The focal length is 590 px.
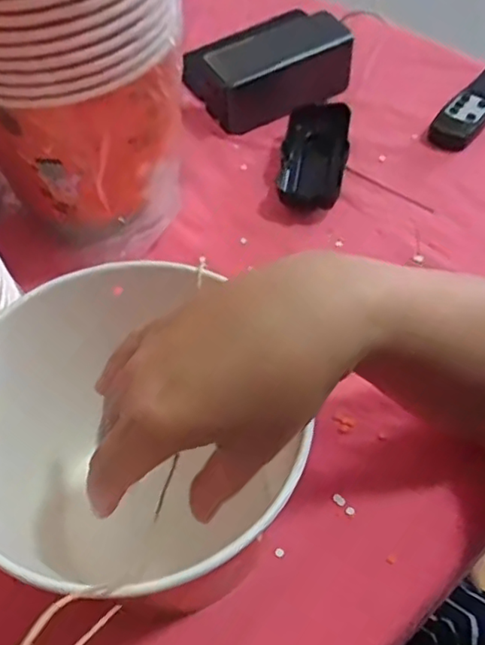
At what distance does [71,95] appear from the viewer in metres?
0.397

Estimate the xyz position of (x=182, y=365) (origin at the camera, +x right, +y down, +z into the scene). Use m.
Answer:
(-0.022, 0.016, 0.211)

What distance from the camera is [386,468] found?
0.370 m

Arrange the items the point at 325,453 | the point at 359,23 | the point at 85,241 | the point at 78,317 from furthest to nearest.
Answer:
the point at 359,23
the point at 85,241
the point at 325,453
the point at 78,317

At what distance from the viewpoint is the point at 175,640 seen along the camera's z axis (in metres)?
0.310

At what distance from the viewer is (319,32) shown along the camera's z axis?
59.4cm

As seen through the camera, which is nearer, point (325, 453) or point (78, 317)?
point (78, 317)

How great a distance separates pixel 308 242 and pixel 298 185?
5.7 centimetres

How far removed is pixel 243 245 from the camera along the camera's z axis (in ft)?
1.642

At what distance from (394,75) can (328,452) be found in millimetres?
404

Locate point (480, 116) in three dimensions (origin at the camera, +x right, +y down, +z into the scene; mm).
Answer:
(201, -168, 565)

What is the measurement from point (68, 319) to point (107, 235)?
194mm

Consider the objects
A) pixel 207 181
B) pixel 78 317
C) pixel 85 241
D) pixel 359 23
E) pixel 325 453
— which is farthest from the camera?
pixel 359 23

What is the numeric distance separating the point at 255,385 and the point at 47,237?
351mm

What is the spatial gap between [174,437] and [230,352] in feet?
0.124

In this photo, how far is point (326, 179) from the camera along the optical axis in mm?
517

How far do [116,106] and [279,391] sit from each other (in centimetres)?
28.2

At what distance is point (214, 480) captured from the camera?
24.8 centimetres

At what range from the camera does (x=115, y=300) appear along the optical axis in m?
0.301

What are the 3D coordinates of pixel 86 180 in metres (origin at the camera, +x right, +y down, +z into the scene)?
(-0.112, -0.097, 0.446)

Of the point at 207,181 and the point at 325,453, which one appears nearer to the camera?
the point at 325,453

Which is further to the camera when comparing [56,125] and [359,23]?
[359,23]

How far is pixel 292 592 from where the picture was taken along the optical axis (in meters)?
0.328
